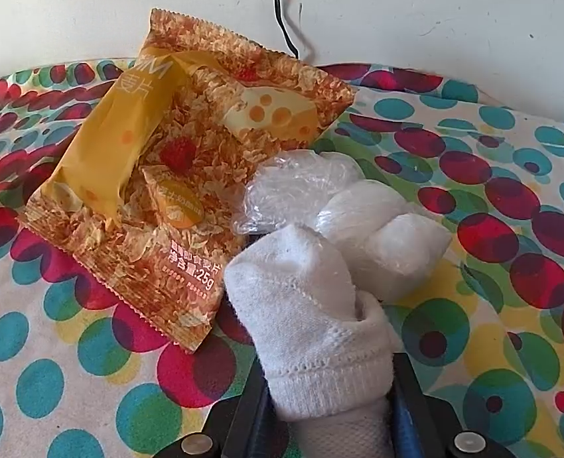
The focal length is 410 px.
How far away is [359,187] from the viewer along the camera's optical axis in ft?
0.435

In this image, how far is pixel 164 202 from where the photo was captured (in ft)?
0.468

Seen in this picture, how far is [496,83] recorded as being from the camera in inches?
9.06

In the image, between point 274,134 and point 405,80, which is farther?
point 405,80

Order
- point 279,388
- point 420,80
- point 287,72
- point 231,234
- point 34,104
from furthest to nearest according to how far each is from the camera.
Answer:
point 34,104 > point 420,80 > point 287,72 > point 231,234 > point 279,388

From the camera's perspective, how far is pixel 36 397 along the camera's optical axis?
125 mm

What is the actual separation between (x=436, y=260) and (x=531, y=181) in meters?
0.114

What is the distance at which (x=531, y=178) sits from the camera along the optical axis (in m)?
0.186

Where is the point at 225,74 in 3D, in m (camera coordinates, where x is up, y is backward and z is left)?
(0.064, -0.159, 0.024)

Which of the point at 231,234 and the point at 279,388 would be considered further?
the point at 231,234

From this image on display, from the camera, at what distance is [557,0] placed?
17.5 centimetres

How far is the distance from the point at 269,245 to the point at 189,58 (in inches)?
3.75

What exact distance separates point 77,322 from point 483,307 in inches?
6.02

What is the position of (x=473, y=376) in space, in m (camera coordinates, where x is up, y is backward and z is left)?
(-0.046, -0.112, -0.059)

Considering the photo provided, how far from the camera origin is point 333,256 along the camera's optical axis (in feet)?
0.350

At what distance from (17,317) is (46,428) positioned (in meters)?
0.057

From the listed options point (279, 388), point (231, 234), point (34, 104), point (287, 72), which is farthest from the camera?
point (34, 104)

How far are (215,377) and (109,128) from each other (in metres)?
0.099

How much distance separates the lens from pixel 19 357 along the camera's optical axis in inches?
5.38

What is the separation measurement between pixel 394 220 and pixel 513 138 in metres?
0.146

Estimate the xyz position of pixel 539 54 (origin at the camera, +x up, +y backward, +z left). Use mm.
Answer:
(116, -204, -158)

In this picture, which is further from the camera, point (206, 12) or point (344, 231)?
point (206, 12)

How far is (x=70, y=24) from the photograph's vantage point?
0.287 metres
